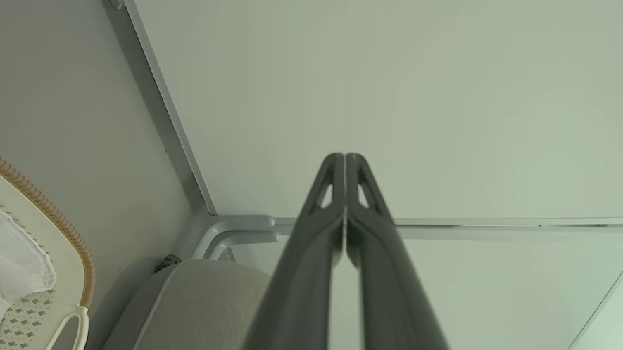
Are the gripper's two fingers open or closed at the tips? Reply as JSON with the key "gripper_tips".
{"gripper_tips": "closed"}

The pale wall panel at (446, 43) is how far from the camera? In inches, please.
22.6

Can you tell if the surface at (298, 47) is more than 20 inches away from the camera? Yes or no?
Yes.

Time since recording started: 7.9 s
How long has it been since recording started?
7.9 s

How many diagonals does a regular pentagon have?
A regular pentagon has five diagonals.

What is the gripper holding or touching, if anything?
The gripper doesn't appear to be holding anything.

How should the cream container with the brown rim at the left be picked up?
Grip its rim and keep it level.

